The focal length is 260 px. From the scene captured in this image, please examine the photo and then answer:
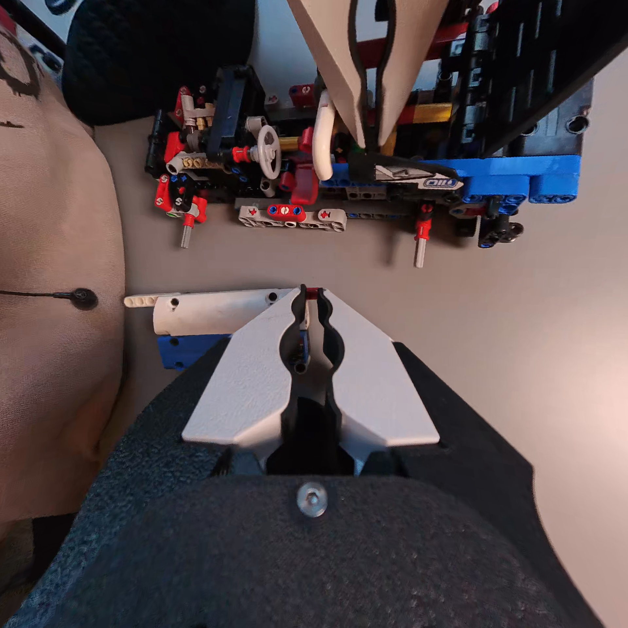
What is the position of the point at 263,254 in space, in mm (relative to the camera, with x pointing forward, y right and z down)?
(185, -36, -42)

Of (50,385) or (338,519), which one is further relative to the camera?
(50,385)

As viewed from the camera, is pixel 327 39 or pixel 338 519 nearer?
pixel 338 519

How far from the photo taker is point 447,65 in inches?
4.83

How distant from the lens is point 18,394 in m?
0.152

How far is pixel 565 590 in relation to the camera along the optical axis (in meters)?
0.042

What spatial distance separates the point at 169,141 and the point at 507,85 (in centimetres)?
19.2

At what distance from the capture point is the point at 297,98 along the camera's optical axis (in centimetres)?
16.4

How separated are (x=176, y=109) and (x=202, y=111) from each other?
0.095 feet

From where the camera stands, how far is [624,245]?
5.19 inches

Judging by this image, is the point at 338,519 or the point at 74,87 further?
the point at 74,87

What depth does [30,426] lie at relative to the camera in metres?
0.157

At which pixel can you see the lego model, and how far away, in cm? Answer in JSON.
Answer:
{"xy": [374, 163], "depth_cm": 10.8}

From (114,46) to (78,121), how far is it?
0.072m

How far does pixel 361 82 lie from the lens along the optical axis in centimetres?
10.0

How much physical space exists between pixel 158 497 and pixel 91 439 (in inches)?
8.06

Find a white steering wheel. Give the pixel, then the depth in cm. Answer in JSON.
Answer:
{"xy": [269, 149], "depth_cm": 13.4}

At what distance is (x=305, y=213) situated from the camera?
164 mm

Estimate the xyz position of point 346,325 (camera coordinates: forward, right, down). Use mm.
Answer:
(103, 13, 4)

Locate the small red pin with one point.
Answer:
[312,290]

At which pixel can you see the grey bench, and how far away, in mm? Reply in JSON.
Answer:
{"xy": [510, 305], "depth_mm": 142}
